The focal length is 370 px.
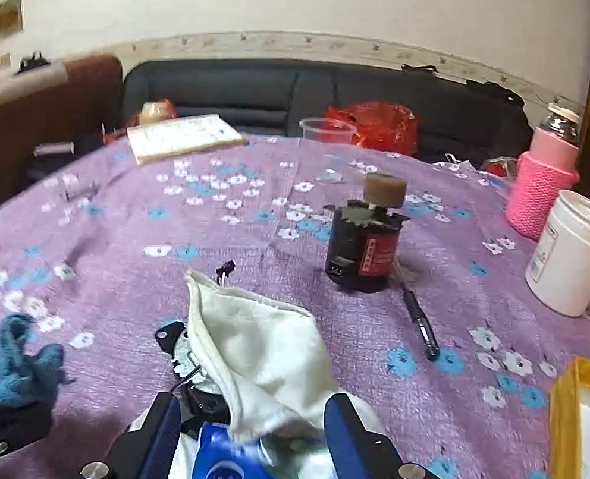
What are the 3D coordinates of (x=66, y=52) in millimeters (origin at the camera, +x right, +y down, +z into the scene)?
(-1234, -1159, 1605)

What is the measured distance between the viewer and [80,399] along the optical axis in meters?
0.186

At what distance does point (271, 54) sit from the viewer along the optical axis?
5.032ft

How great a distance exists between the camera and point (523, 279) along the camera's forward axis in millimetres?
348

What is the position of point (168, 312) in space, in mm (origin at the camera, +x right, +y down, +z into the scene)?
(-96, 54, 262)

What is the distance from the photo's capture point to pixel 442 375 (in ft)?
0.753

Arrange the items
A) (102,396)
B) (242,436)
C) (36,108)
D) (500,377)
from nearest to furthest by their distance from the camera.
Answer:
1. (242,436)
2. (102,396)
3. (500,377)
4. (36,108)

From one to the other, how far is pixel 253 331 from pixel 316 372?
3.3 cm

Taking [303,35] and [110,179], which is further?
[303,35]

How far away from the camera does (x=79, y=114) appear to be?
1.388m

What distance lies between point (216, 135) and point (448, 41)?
130.0 centimetres

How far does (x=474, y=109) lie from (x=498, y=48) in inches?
15.73

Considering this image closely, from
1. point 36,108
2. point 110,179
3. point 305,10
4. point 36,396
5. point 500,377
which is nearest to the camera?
point 36,396

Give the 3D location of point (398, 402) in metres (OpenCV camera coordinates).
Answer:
(0.068, 0.099, 0.209)

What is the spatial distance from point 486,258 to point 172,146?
50.0 cm

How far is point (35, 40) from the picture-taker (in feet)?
5.138

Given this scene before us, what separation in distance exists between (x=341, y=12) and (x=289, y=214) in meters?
1.414

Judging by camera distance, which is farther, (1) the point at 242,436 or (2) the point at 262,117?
(2) the point at 262,117

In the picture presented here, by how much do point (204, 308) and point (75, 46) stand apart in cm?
217.8

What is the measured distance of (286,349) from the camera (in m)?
0.152

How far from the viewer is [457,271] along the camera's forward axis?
1.113 ft

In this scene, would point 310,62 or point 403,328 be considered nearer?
point 403,328

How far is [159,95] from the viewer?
4.773ft
